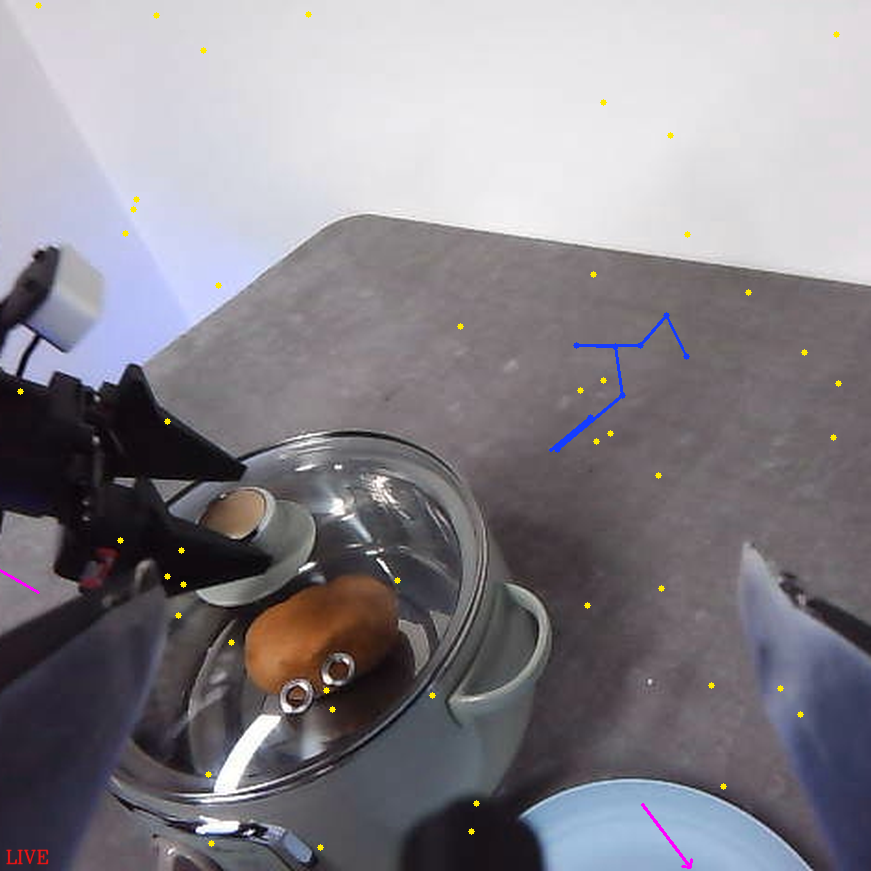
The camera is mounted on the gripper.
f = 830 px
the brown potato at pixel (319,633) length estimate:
9.5 cm.
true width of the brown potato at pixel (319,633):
6.1 cm.
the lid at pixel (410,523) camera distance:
53.2 cm.
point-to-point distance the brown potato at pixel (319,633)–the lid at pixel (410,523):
9.4 cm.
